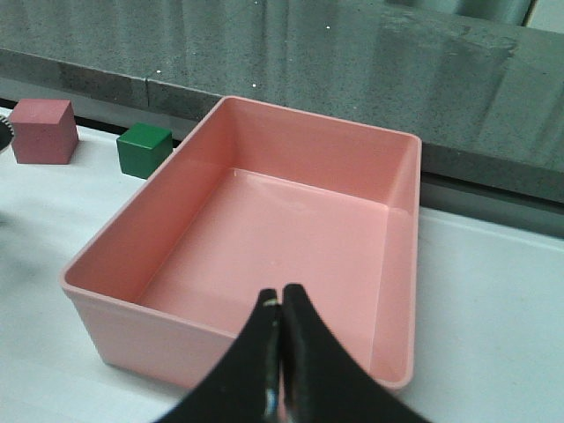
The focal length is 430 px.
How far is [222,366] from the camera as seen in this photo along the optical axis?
77 mm

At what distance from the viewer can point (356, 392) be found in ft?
0.222

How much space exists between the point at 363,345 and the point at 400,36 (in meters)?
0.639

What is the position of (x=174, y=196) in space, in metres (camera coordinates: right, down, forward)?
(-0.105, -0.005, 0.432)

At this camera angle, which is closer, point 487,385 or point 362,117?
point 487,385

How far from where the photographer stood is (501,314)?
0.442 meters

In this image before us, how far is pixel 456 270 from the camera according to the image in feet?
1.588

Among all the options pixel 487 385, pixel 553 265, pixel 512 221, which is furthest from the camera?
pixel 512 221

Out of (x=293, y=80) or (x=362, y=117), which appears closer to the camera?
(x=362, y=117)

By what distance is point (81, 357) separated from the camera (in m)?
0.360

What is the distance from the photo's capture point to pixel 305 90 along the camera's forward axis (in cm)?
59.3

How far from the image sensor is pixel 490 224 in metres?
0.556

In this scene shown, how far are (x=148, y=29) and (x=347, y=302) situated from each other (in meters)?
0.535

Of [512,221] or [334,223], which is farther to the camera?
[512,221]

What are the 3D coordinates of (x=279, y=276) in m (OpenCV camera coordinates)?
(0.001, 0.077, 0.444)

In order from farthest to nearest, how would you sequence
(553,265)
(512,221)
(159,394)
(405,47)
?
(405,47)
(512,221)
(553,265)
(159,394)

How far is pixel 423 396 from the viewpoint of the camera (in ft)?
1.198

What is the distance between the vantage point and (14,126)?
51.9 cm

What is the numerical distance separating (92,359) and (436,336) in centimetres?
30.7

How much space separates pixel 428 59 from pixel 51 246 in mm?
638

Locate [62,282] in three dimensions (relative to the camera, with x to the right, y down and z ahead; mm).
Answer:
(-145, 54, 292)

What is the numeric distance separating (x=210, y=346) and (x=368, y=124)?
35.1cm
